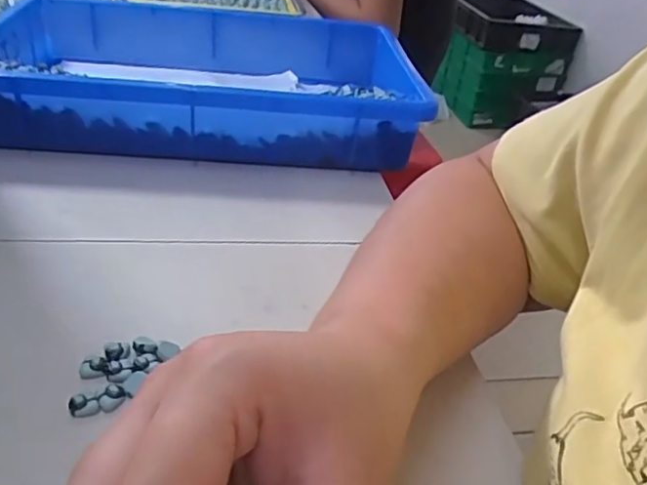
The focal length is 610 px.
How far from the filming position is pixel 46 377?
276mm

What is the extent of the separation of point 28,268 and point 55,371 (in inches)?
3.46

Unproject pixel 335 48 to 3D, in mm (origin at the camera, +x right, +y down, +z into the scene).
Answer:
(12, -207, 652)

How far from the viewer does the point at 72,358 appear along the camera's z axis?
285mm

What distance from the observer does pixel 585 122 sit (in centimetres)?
27.4

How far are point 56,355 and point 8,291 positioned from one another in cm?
6.2

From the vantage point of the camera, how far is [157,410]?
14.3 centimetres

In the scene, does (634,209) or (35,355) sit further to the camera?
(35,355)

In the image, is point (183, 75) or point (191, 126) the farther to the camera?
point (183, 75)

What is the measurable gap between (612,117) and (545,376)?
0.798 feet

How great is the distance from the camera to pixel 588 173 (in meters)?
0.267

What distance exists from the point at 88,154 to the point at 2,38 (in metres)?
0.162

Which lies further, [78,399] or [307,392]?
[78,399]

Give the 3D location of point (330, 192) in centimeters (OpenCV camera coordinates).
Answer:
(0.5, -3.8, 47.2)

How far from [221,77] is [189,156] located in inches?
8.11

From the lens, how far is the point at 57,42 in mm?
629

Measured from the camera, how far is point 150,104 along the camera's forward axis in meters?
0.439

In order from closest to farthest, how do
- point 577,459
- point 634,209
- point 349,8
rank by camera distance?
point 577,459 < point 634,209 < point 349,8

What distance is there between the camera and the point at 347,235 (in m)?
0.409

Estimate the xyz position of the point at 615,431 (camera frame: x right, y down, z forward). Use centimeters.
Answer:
(9.8, 6.4, 20.6)

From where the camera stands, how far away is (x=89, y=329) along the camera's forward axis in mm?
306

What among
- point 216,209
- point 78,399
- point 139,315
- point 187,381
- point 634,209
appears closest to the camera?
point 187,381

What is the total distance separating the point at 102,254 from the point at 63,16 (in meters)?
0.374
